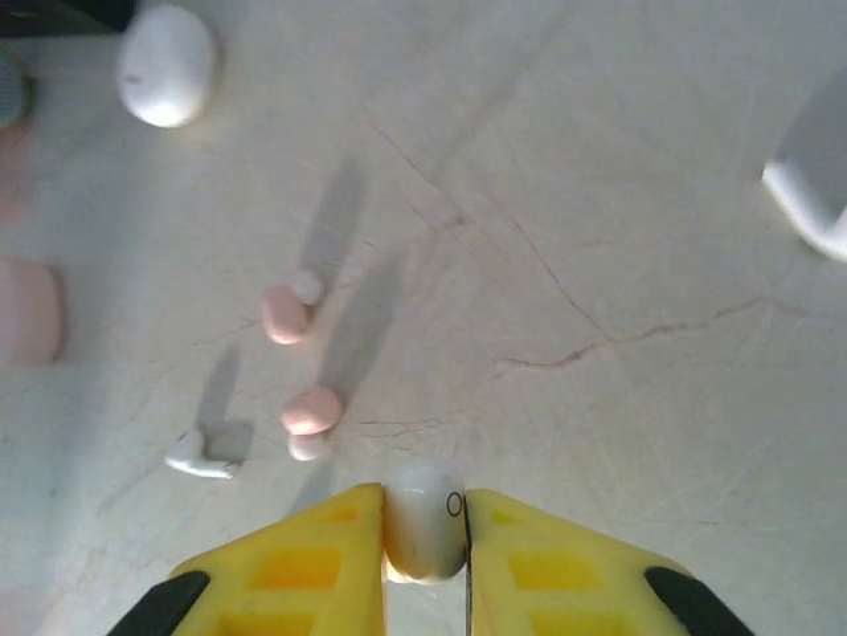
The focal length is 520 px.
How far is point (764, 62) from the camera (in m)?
0.12
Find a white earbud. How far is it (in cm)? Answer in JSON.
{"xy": [424, 518], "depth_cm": 8.3}
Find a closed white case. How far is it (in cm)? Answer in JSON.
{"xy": [166, 64], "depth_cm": 21.0}
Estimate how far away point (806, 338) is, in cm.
11.7
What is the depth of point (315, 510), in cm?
8.0
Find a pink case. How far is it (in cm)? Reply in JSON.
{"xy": [27, 312], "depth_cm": 26.2}
